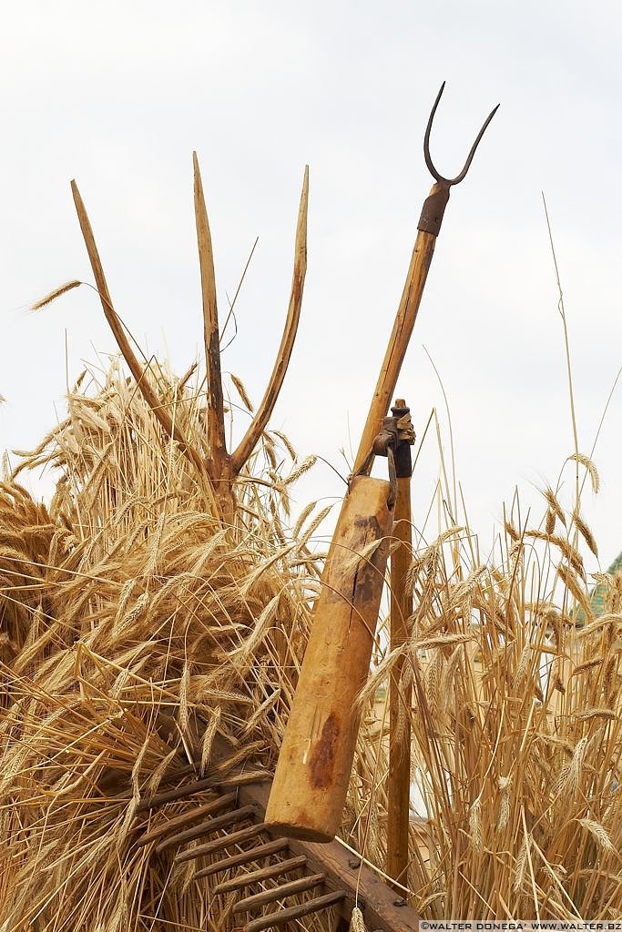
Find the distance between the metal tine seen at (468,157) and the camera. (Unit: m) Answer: Approximately 2.07 m.
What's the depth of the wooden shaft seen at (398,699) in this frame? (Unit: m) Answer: Somewhere near 2.09 m.
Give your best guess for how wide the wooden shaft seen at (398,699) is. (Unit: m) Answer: Around 0.03 m, I'd say.
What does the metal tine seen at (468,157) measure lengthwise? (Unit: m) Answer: Probably 0.14 m.
